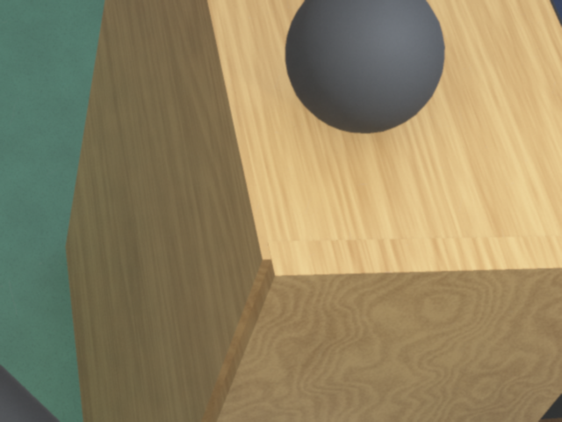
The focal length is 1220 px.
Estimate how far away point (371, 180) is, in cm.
51.5
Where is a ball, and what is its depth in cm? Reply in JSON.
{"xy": [364, 61], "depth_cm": 47.9}
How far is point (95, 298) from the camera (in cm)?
90.2
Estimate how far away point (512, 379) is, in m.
0.59
